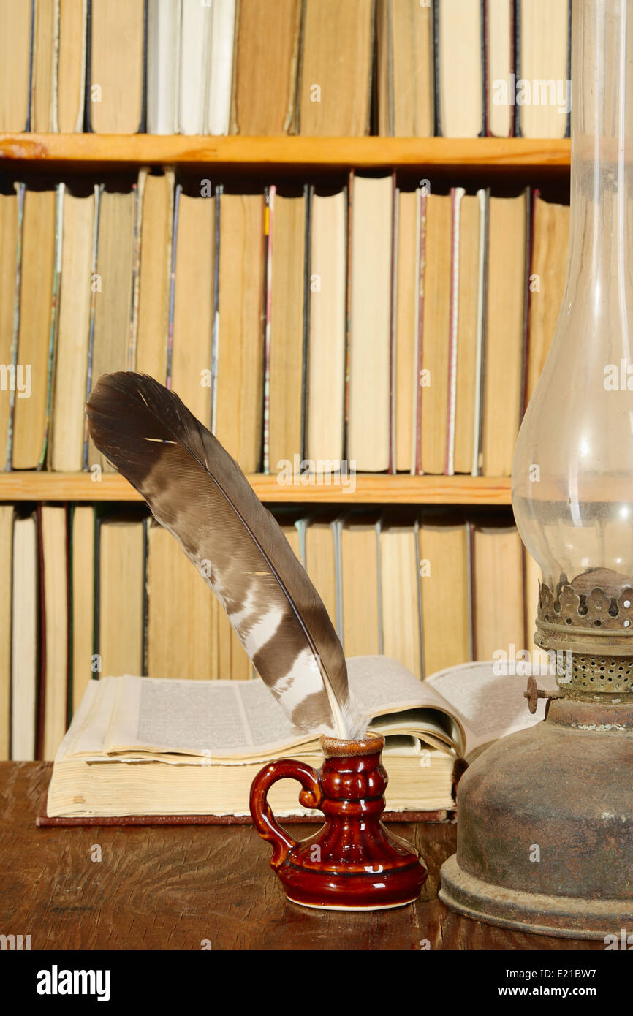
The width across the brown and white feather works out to 1.8 inches.
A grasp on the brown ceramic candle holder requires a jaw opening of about 3.2 inches.
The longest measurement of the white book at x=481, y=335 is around 8.6 inches.
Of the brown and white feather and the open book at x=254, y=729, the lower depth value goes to the brown and white feather.
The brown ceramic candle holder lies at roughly 30.2 inches from the camera.
